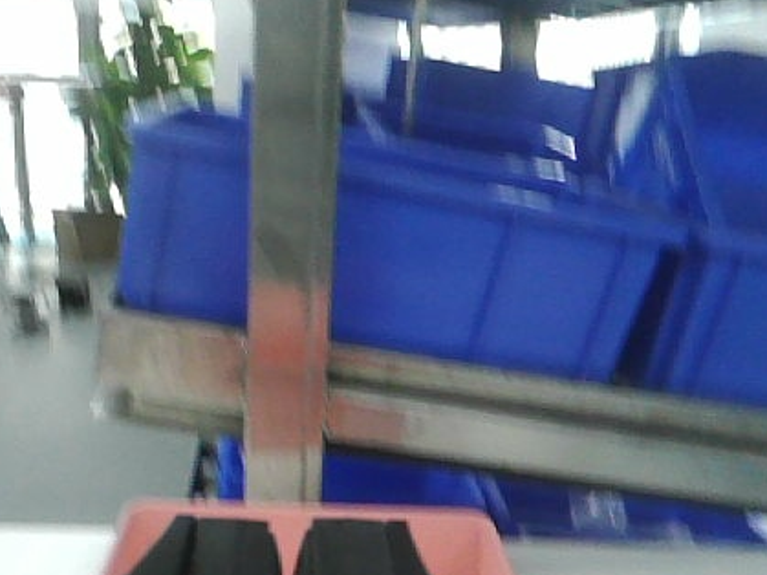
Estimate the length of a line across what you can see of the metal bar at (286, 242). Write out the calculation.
Physical span: about 5.8 cm
Edges: (251, 242), (331, 244)
Span in the image = sqrt((331 - 251)^2 + (244 - 242)^2) = 80 px
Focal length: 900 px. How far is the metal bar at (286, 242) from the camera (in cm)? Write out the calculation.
Distance = focal length * physical span / span in the image = 900 * 5.8 / 80 = 65.2 cm
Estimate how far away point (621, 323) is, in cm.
77.8
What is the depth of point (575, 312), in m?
0.772
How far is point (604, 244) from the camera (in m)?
0.756
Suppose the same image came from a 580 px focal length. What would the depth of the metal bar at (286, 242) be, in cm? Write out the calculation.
Distance = focal length * physical span / span in the image = 580 * 5.8 / 80 = 42.0 cm
